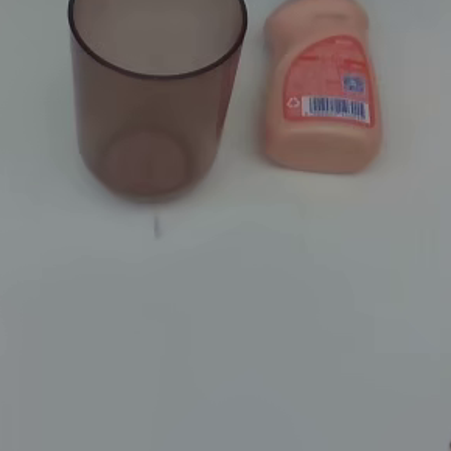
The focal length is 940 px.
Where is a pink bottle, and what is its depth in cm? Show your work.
Position in the image: (322, 122)
Opposite edges: (271, 76), (374, 76)
Size in pixels = 374 - 271 = 103 px
True size ≈ 4.7 cm
Depth = focal length · true size / size in pixels = 940 · 4.7 / 103 = 42.9 cm
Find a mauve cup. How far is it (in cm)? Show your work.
Position in the image: (157, 19)
Opposite edges: (75, 76), (234, 76)
Size in pixels = 234 - 75 = 159 px
True size ≈ 6.1 cm
Depth = focal length · true size / size in pixels = 940 · 6.1 / 159 = 36.1 cm
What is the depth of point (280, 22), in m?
0.463
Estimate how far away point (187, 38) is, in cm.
37.5
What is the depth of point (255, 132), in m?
0.450
